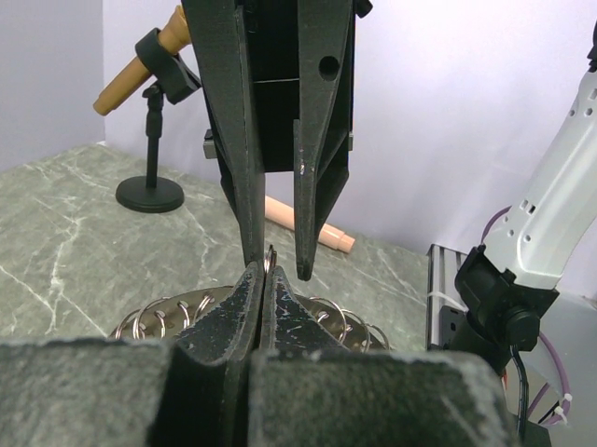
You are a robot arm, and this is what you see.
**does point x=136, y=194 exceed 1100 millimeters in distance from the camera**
no

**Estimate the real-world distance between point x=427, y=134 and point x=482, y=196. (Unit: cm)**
The distance is about 14 centimeters.

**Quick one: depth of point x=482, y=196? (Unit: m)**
Looks like 0.69 meters.

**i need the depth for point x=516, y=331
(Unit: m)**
0.40 meters from the camera.

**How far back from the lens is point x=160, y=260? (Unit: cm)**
Looks like 54 centimeters.

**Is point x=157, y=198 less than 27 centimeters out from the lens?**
no

